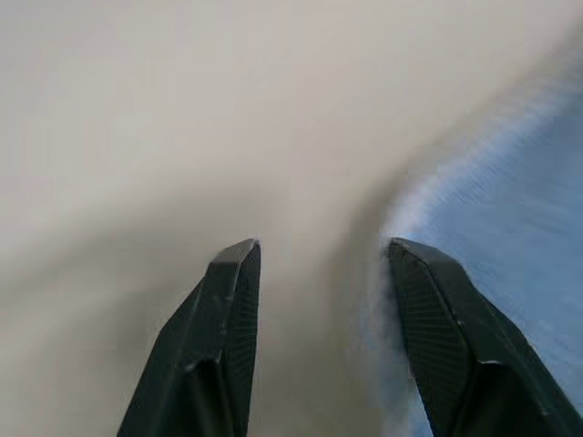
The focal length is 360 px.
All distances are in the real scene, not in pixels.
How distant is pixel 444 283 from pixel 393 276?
23 millimetres

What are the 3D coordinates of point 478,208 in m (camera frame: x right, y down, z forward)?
(0.056, -0.003, 0.106)

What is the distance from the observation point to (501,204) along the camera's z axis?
0.351 ft

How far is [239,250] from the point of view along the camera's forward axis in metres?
0.086

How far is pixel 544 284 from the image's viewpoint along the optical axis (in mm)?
100

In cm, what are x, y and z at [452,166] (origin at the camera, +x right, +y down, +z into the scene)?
(5.0, -1.7, 11.0)

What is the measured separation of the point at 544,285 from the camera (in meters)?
0.100

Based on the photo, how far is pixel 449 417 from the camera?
0.065 metres

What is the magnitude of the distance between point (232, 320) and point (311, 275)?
42mm

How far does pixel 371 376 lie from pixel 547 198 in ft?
0.251

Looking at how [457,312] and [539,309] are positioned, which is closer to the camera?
[457,312]

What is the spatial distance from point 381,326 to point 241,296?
37 mm

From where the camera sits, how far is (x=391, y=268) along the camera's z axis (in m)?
0.096

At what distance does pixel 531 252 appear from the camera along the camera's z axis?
0.339 feet

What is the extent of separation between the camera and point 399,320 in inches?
3.50

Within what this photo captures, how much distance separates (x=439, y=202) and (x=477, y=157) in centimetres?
2.0

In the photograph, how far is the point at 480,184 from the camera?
0.108 meters

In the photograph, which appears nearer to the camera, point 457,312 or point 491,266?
point 457,312

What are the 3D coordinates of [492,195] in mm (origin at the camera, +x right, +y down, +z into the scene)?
(61, -7, 108)
